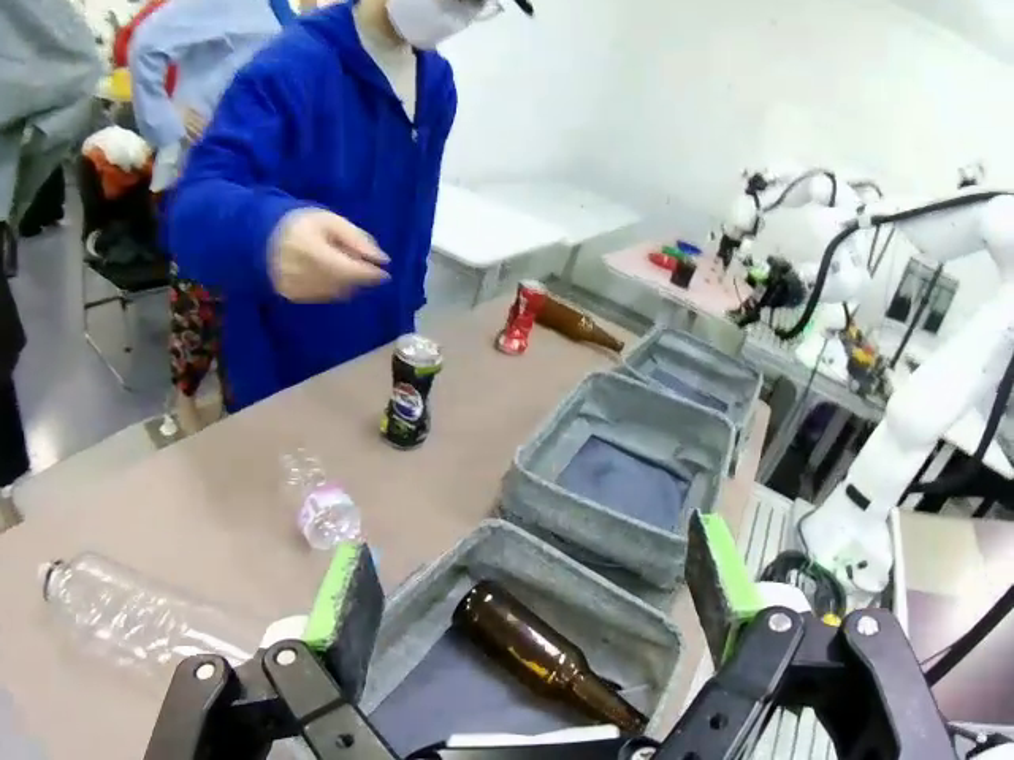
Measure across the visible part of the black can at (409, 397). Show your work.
Real size ≈ 13.6 cm
Endpoints: (400, 447), (421, 336)
Size in the image = √((421 - 400)² + (447 - 336)²) = 113 px
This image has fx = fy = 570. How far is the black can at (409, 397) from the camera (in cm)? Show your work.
Distance = focal length · real size / size in the image = 570 · 13.6 / 113 = 68.6 cm
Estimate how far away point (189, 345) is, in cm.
147.6
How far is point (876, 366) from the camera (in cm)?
192.8
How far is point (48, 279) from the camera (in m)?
2.17
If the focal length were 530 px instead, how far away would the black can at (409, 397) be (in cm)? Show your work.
Distance = focal length · real size / size in the image = 530 · 13.6 / 113 = 63.8 cm
